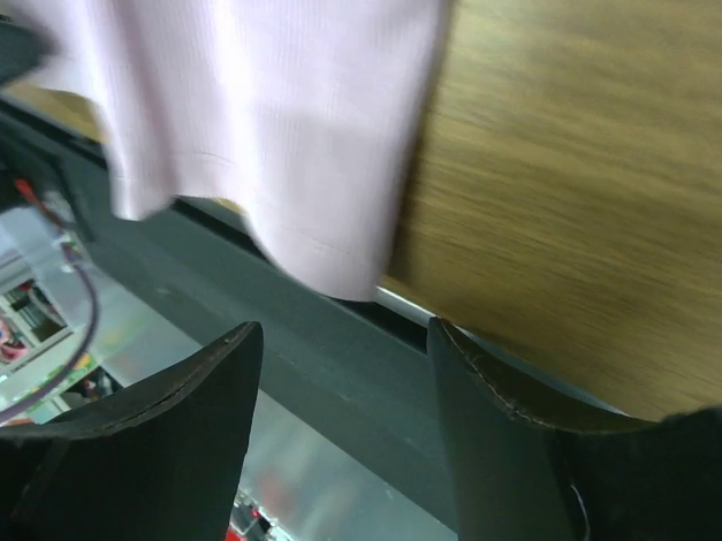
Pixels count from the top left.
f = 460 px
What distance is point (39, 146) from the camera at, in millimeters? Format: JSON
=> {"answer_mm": 290}
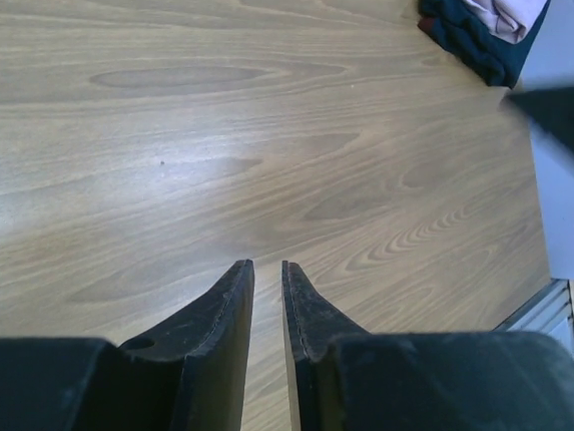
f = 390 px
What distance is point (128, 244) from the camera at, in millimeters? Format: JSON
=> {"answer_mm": 291}
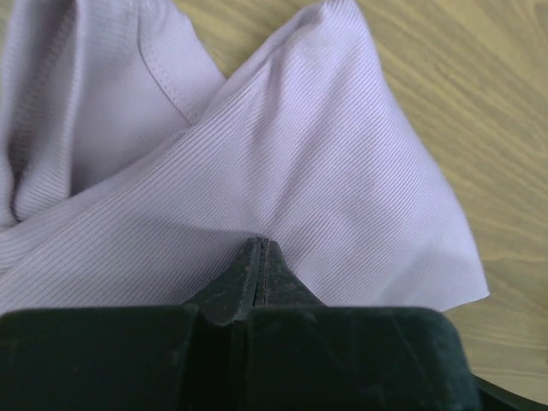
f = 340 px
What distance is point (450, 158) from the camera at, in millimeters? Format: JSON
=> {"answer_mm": 212}
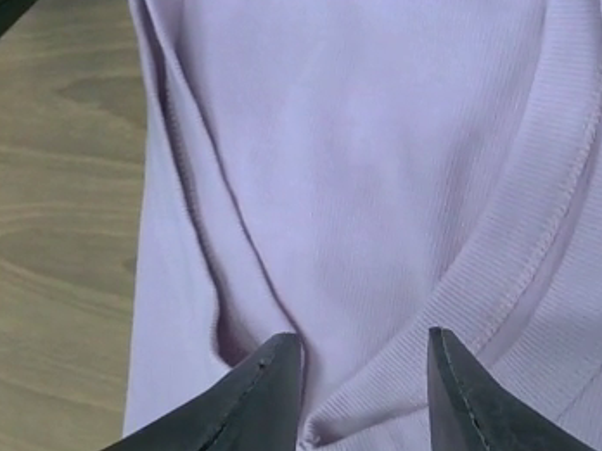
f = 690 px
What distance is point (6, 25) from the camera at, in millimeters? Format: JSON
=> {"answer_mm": 267}
